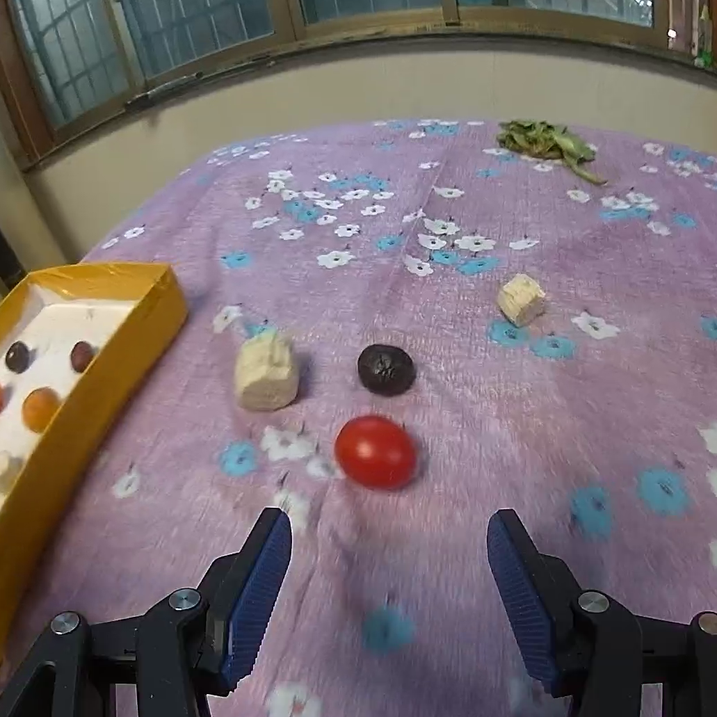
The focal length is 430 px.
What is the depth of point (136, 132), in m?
1.08
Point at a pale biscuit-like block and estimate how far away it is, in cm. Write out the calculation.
Pixel: (266, 373)
Endpoints: (266, 330), (266, 411)
Size in pixels = 411 - 330 = 81 px
Real size: about 3.9 cm
Depth = focal length * real size / size in pixels = 430 * 3.9 / 81 = 20.7 cm
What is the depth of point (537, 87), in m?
0.83
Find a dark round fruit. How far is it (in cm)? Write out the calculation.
Pixel: (386, 371)
Endpoints: (357, 370), (415, 370)
Size in pixels = 415 - 357 = 58 px
Real size: about 2.7 cm
Depth = focal length * real size / size in pixels = 430 * 2.7 / 58 = 20.0 cm
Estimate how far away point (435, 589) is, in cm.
14.5
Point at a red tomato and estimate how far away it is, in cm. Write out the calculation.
Pixel: (374, 452)
Endpoints: (334, 452), (415, 452)
Size in pixels = 415 - 334 = 81 px
Real size: about 3.2 cm
Depth = focal length * real size / size in pixels = 430 * 3.2 / 81 = 17.0 cm
